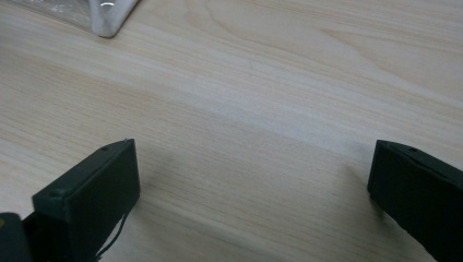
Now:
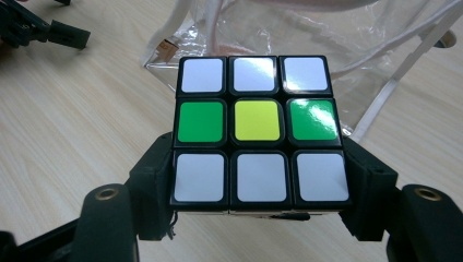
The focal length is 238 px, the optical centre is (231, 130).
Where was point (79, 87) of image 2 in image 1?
out of view
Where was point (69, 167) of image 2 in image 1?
out of view
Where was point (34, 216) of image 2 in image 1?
out of view
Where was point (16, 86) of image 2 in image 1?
out of view
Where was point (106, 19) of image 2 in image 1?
out of view
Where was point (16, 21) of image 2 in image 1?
moved
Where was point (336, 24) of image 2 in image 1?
out of view
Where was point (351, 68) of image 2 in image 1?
out of view
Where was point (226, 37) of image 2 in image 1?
out of view
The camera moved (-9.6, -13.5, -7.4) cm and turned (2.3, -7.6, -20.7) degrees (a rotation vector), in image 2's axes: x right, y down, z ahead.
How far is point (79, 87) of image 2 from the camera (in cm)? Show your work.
Match in image 1: out of view, so can't triangulate
Depth ≈ 27.2 cm
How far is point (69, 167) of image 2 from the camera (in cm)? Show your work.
Match in image 1: out of view, so can't triangulate
Depth ≈ 23.0 cm
